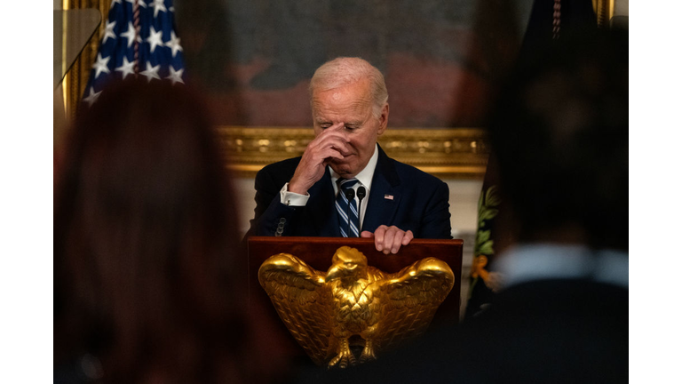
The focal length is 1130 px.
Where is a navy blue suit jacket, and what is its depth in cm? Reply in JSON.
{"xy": [321, 212], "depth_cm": 327.2}
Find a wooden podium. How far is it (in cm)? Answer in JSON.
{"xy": [375, 258], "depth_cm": 263.5}
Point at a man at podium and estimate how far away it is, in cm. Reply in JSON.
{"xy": [350, 172], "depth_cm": 331.9}
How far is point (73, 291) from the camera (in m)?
1.918
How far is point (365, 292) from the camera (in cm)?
258.4
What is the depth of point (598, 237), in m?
1.887
